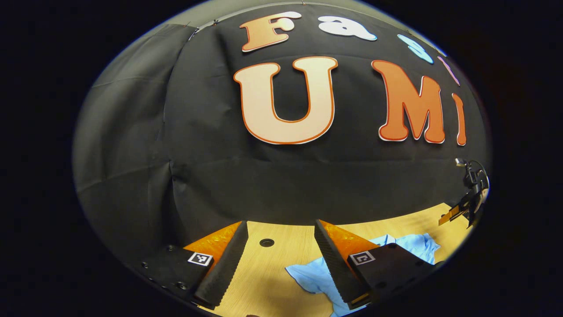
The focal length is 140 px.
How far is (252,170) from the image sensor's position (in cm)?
50.9

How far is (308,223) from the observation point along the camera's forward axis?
1.759 feet

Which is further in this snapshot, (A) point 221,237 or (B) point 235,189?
(B) point 235,189

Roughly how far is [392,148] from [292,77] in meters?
0.415

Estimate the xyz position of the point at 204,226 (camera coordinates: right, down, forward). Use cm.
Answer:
(-37.5, 36.0, 54.4)

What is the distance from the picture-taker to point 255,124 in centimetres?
45.9

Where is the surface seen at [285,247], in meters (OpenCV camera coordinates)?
(0.015, 0.361, 0.435)

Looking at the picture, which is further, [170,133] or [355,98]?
[170,133]

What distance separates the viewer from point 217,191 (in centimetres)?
53.7

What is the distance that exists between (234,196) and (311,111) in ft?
1.540

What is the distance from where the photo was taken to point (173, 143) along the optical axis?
443mm

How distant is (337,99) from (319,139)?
0.154 meters

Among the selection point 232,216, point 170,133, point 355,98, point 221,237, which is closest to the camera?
point 221,237

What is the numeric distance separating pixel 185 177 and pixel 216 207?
7.97 inches

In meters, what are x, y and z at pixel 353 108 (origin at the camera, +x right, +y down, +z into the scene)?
(0.217, -0.184, 0.356)

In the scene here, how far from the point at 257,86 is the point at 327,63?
25.8cm

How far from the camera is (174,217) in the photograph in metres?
0.441

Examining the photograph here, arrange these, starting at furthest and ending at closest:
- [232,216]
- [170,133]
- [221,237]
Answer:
[232,216]
[170,133]
[221,237]

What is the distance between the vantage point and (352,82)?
1.081 feet

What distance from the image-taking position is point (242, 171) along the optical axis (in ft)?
1.708

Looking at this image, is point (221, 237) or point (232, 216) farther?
point (232, 216)

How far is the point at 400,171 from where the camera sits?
355 mm

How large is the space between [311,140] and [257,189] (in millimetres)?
288
